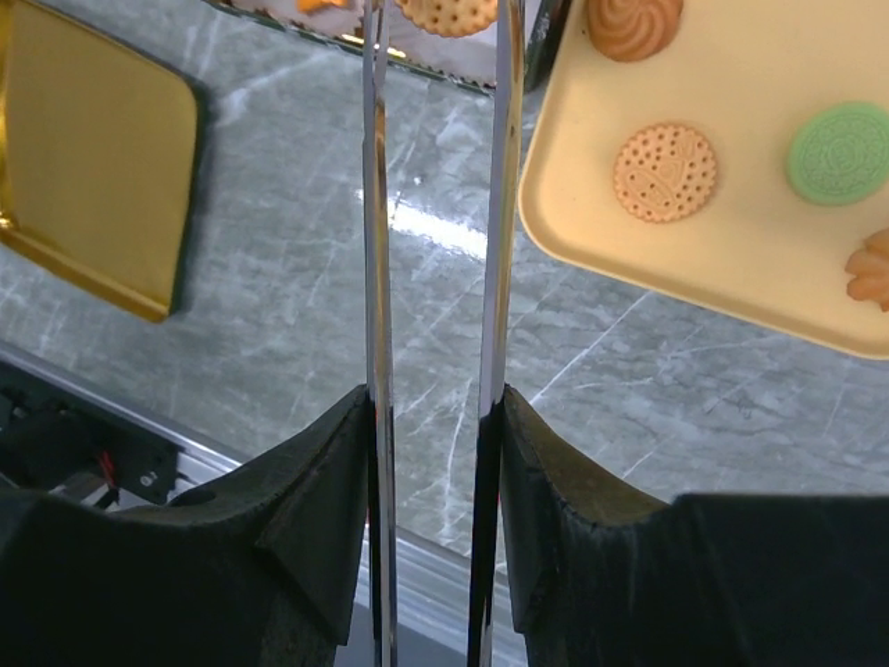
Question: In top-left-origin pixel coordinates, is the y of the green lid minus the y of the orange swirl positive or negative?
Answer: positive

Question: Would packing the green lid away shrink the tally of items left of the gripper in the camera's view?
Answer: no

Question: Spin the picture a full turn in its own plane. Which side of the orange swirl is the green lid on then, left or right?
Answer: right

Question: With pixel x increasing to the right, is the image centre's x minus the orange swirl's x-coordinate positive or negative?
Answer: negative

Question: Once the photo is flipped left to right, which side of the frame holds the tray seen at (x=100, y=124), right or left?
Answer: right

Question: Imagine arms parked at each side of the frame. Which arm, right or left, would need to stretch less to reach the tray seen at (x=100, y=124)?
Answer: left

